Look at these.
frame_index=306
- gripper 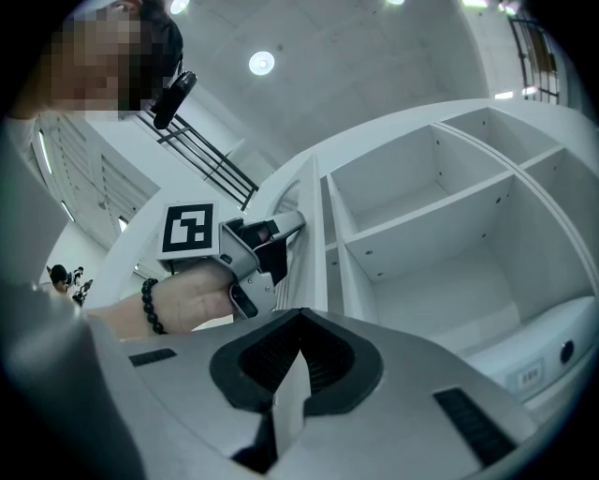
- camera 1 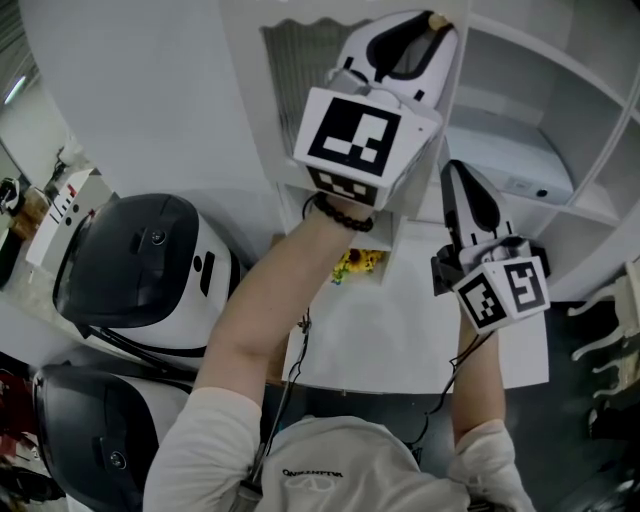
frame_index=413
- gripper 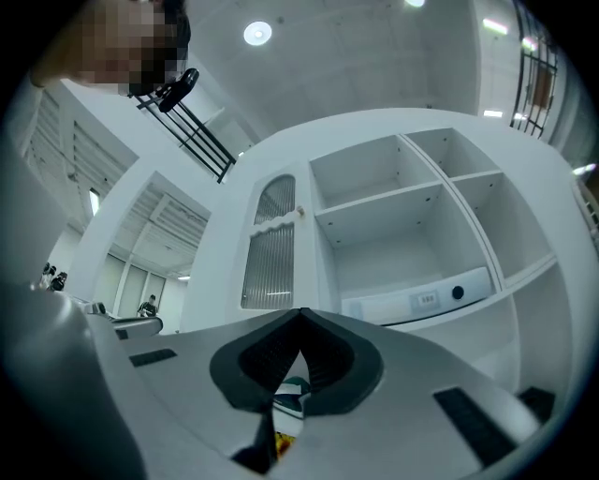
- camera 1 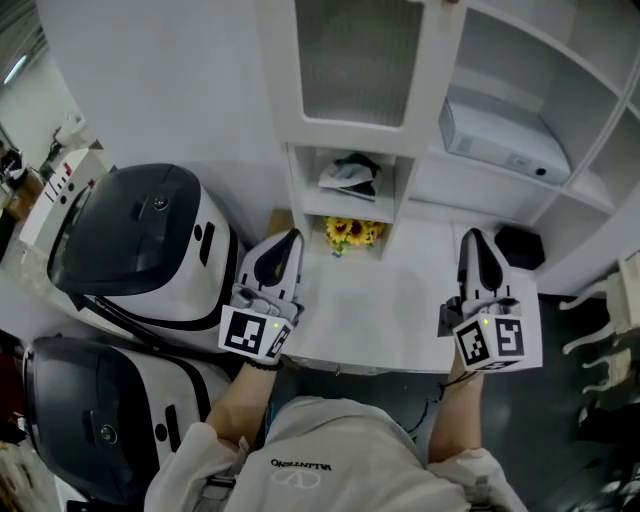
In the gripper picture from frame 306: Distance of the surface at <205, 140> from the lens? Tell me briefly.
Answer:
5.7 feet or so.
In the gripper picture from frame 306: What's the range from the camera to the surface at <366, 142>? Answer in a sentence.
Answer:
It's 3.1 feet away.
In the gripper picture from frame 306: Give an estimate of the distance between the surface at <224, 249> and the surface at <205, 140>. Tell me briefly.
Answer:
Best guess: 8.9 feet.
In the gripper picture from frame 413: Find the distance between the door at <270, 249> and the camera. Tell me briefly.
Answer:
1.4 feet.
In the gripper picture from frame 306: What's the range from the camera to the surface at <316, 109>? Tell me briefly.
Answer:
Estimated at 10.0 feet.
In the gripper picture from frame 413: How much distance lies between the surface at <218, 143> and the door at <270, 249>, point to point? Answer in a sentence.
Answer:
I'd say 8.2 feet.
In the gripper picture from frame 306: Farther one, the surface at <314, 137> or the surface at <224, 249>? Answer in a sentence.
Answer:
The surface at <314, 137> is further away.
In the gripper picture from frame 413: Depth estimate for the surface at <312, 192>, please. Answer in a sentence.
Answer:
The camera is 1.6 feet from the surface at <312, 192>.
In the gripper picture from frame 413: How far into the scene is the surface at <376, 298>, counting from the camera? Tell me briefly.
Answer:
0.8 feet from the camera.
